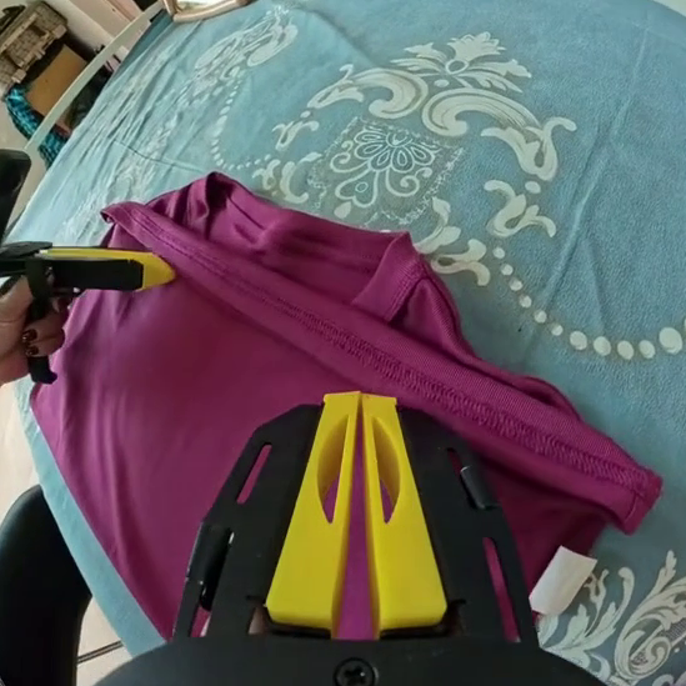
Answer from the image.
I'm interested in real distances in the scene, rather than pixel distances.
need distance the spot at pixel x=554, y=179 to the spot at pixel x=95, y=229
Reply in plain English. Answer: A string stretched from the spot at pixel x=554, y=179 to the spot at pixel x=95, y=229 would measure 61.2 cm.
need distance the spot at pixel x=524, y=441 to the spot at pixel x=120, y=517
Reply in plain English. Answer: A string stretched from the spot at pixel x=524, y=441 to the spot at pixel x=120, y=517 would measure 35.1 cm.
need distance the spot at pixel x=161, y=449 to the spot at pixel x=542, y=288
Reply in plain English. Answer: A string stretched from the spot at pixel x=161, y=449 to the spot at pixel x=542, y=288 would measure 32.8 cm.
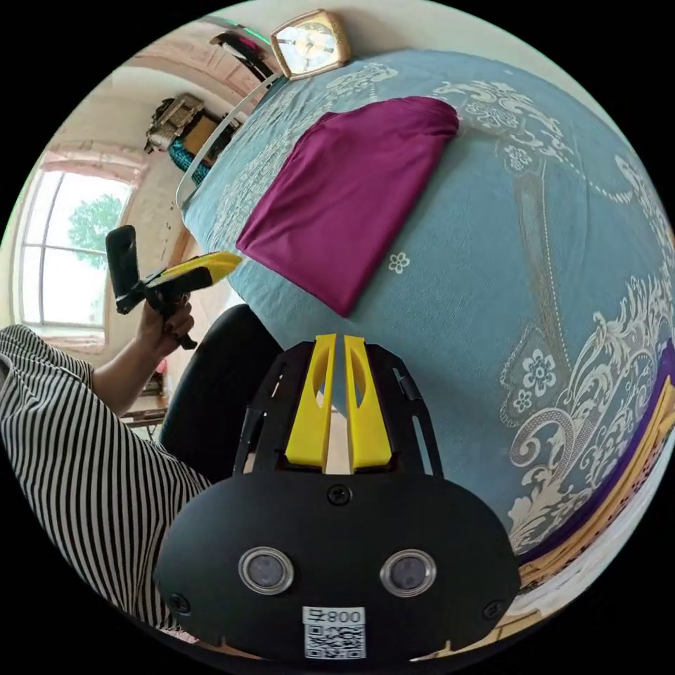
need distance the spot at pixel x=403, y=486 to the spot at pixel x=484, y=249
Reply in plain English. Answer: A string stretched from the spot at pixel x=403, y=486 to the spot at pixel x=484, y=249 would measure 22.7 cm.
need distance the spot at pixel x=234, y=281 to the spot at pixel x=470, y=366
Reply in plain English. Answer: A string stretched from the spot at pixel x=234, y=281 to the spot at pixel x=470, y=366 would measure 42.3 cm.
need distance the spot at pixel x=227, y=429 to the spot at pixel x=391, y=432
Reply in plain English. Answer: A string stretched from the spot at pixel x=227, y=429 to the spot at pixel x=391, y=432 would measure 37.0 cm.
